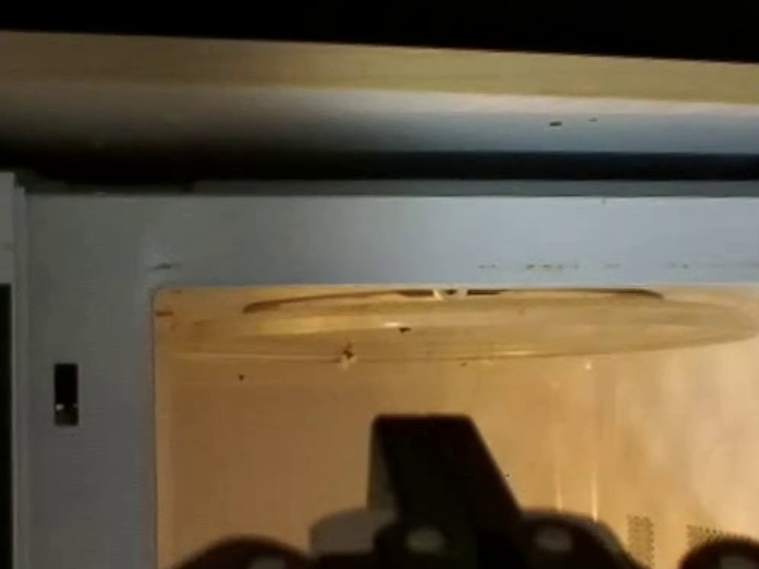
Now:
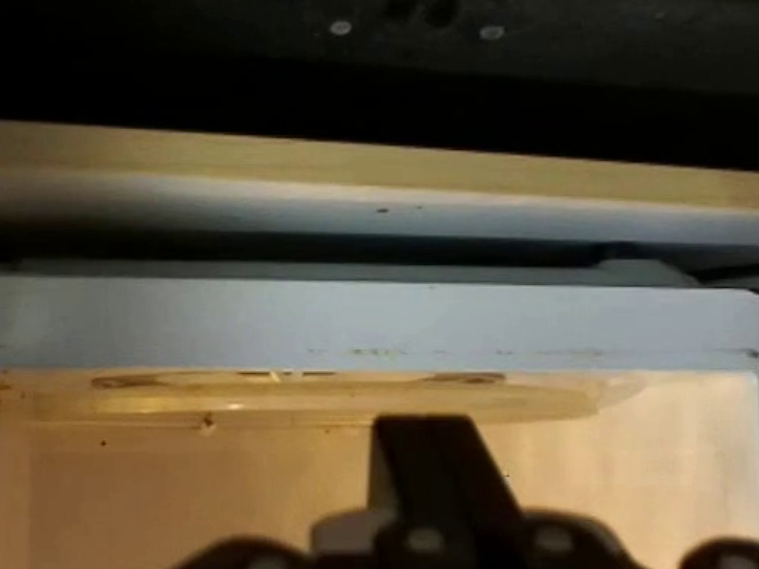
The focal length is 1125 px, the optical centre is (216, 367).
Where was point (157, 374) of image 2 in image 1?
[324, 294]
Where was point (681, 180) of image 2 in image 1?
out of view
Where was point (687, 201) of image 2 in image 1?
out of view
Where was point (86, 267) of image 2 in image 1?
[259, 187]
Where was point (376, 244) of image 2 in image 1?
[542, 161]
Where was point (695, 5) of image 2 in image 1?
out of view
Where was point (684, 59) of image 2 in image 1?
out of view
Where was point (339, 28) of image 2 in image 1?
out of view
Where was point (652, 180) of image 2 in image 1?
out of view
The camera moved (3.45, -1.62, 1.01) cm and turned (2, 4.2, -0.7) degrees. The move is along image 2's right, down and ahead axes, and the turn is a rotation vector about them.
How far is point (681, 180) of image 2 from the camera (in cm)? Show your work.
Match in image 1: out of view, so can't triangulate
Depth ≈ 43.7 cm
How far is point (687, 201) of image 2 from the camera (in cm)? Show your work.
Match in image 1: out of view, so can't triangulate
Depth ≈ 43.4 cm
